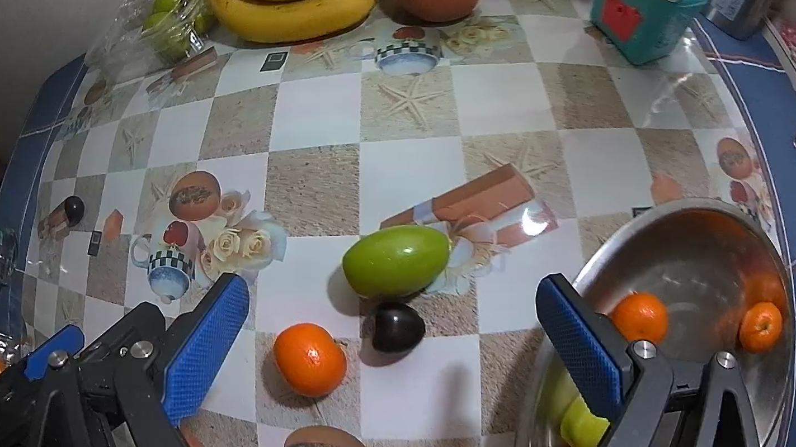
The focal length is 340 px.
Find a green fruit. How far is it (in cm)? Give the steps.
Location: (399, 259)
Opposite edges: (343, 268), (448, 255)
Size in the image = √((448 - 343)² + (268 - 255)²) = 106 px
Real size ≈ 5.4 cm
Depth = focal length · real size / size in the image = 340 · 5.4 / 106 = 17.3 cm
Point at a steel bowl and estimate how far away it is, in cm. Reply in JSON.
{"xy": [672, 259], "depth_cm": 16.0}
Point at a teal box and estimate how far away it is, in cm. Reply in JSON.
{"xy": [641, 22], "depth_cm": 19.2}
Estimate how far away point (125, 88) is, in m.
0.31
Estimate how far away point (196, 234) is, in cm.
21.9
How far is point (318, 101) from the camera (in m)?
0.25
